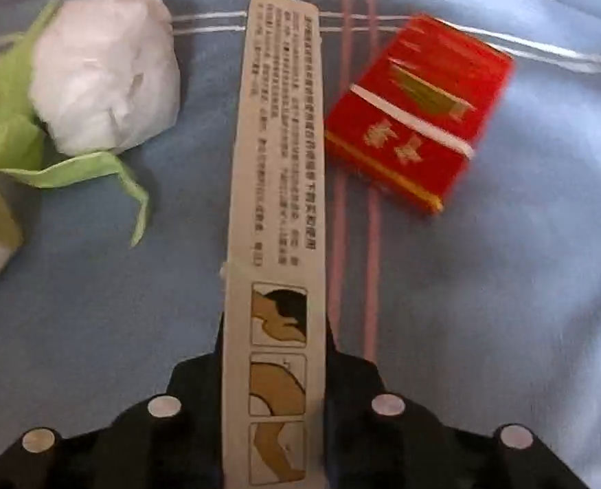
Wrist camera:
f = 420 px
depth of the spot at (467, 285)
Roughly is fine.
Roughly 150 mm from the viewpoint.

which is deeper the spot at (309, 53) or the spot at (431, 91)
The spot at (431, 91) is further.

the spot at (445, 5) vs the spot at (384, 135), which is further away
The spot at (445, 5), it's more distant.

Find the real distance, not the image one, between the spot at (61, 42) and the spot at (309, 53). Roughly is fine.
About 109 mm.

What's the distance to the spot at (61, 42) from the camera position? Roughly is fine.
That's 137 mm.

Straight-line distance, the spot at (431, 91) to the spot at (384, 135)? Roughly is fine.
The distance is about 30 mm.

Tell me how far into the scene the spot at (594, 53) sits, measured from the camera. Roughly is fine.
It's about 187 mm away.

